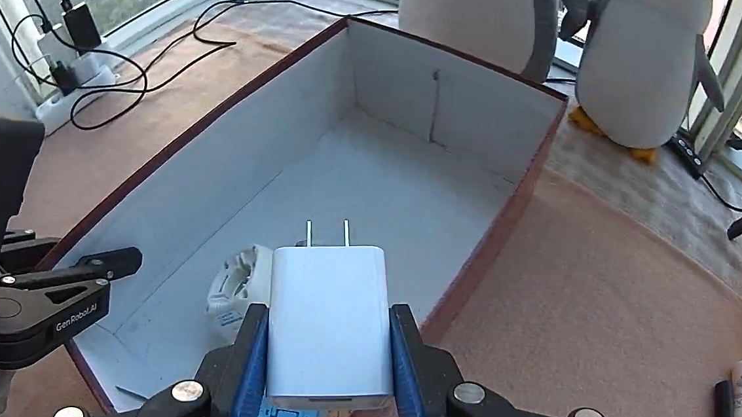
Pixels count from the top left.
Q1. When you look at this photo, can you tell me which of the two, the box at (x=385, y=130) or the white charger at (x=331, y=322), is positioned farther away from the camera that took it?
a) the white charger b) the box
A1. b

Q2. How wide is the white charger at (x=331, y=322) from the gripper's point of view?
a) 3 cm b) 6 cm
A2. a

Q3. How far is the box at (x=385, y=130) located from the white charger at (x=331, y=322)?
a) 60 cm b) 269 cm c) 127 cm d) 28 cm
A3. d

